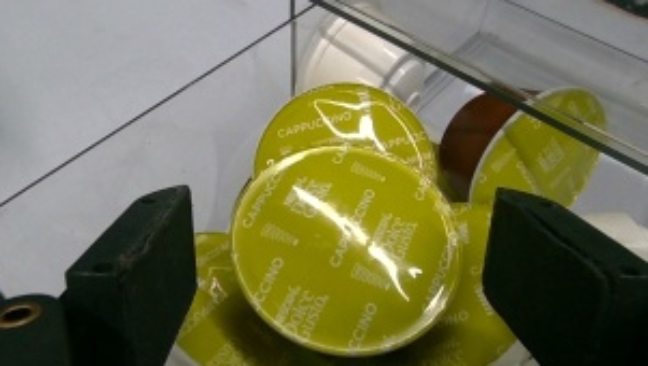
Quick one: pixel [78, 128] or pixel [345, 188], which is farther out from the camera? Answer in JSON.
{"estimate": "pixel [78, 128]"}
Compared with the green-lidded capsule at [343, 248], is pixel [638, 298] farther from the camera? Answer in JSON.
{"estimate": false}
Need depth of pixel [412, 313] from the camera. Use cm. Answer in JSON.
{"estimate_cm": 9.8}
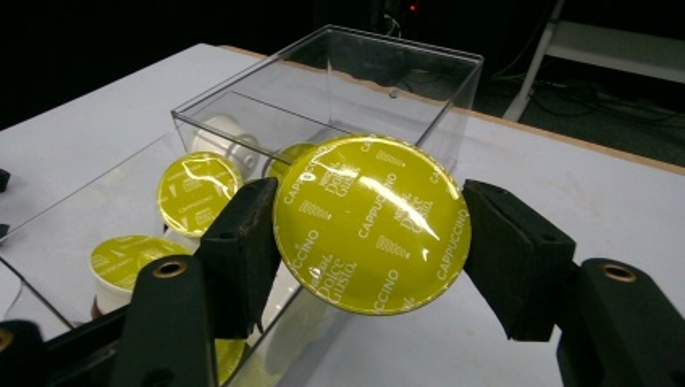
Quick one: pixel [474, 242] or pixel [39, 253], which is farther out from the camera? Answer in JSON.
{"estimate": "pixel [39, 253]"}
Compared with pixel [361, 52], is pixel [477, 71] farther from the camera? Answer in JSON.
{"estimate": false}
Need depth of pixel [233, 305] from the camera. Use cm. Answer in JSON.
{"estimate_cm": 7.1}
